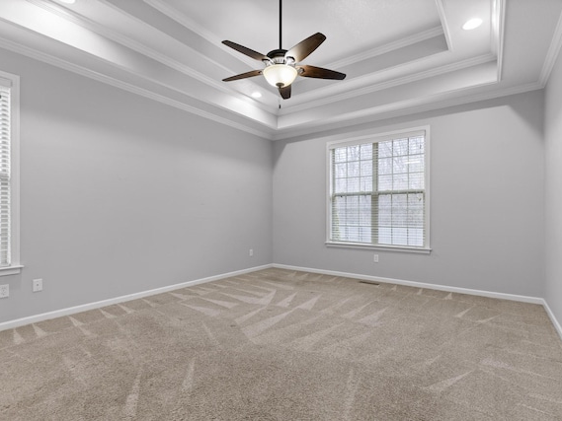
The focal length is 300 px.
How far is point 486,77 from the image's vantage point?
376cm

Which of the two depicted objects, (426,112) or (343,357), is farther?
(426,112)

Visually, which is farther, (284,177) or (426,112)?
(284,177)

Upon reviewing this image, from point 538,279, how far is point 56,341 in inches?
207

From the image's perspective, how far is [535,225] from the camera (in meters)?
3.82

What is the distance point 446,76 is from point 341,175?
212 cm

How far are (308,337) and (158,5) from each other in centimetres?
352

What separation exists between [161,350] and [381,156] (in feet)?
13.7

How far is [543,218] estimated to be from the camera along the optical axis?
3763 millimetres

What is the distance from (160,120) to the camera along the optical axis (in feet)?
13.7

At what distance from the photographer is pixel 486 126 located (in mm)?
4102

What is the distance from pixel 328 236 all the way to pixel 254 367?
352 cm

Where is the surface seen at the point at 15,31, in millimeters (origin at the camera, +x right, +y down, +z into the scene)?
(-2346, -1586, 2637)

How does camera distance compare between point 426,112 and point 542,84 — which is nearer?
point 542,84

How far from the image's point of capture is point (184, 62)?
3.80 metres

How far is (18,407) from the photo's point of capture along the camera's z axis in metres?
1.73

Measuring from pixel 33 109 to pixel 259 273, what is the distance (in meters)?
3.93

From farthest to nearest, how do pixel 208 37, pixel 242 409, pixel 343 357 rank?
1. pixel 208 37
2. pixel 343 357
3. pixel 242 409

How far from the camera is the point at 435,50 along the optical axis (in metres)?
3.68

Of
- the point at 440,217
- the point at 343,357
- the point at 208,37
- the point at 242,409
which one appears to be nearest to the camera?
the point at 242,409

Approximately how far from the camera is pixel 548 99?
348 centimetres

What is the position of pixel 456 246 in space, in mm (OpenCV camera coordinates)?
(2465, 514, 4308)

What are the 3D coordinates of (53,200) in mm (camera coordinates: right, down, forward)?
(-2390, -103, 3148)
